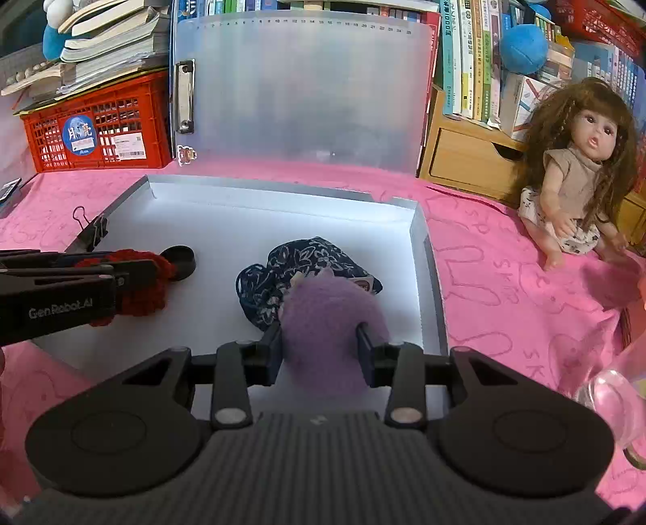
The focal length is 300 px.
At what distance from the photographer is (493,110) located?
14.31 inches

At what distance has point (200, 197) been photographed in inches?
11.89

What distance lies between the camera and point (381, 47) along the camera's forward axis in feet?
0.939

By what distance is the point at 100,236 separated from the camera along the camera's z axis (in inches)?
9.10

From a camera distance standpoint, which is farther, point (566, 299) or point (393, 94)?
point (393, 94)

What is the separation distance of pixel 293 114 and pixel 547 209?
32.7cm

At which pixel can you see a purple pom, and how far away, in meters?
(329, 319), 0.131 meters

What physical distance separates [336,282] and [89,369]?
7.37 inches

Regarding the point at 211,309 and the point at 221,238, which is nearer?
the point at 211,309

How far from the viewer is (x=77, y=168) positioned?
1.322ft

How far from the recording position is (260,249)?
0.841 ft

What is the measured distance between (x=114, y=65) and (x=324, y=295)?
42.7 centimetres

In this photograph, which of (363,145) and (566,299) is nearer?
(566,299)

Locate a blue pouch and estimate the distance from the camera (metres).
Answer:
(283, 266), 0.186 metres

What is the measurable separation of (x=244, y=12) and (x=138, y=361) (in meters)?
0.383

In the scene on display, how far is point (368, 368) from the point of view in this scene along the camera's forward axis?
0.327 ft

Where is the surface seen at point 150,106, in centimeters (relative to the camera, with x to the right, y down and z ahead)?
(-23.2, -20.7, 33.1)

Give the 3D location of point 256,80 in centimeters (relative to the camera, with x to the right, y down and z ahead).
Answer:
(-7.7, -21.9, 32.3)

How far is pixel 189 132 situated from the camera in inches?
13.46
